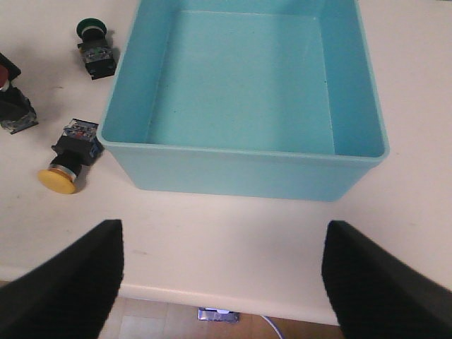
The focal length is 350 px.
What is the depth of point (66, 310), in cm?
7.7
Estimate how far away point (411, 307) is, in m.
0.069
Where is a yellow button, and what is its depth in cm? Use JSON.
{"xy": [54, 179], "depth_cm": 34.9}
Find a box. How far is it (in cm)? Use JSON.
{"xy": [242, 97], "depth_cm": 43.7}
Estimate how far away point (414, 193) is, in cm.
37.8
